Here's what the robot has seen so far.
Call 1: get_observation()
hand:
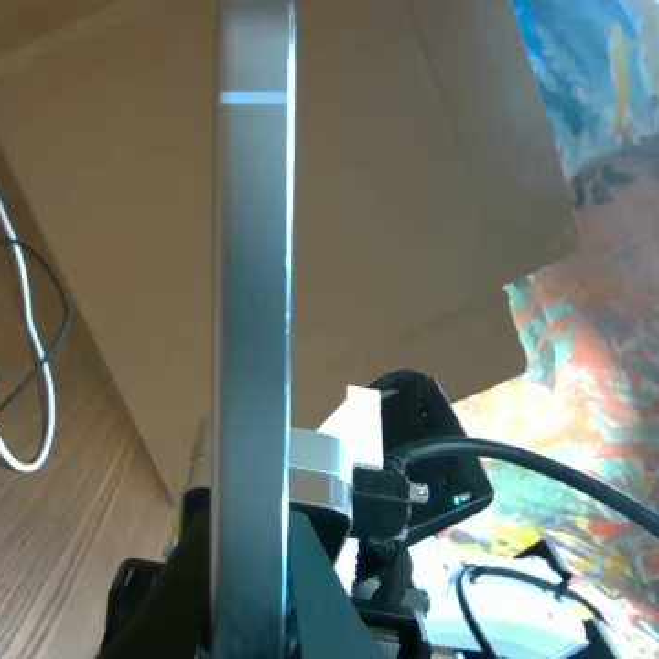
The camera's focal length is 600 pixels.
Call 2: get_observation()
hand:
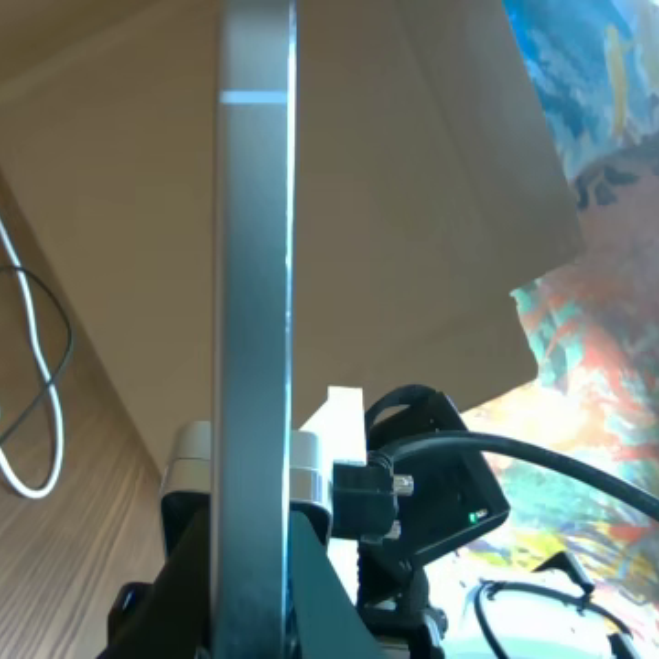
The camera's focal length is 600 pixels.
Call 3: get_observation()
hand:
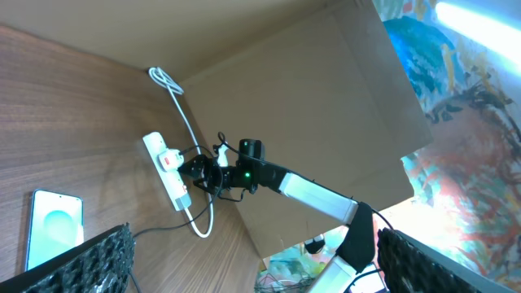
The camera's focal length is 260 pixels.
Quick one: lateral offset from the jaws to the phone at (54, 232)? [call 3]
About 26.9 centimeters to the left.
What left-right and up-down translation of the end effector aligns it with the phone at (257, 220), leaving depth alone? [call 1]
About 0.1 centimeters to the right and 5.5 centimeters up.
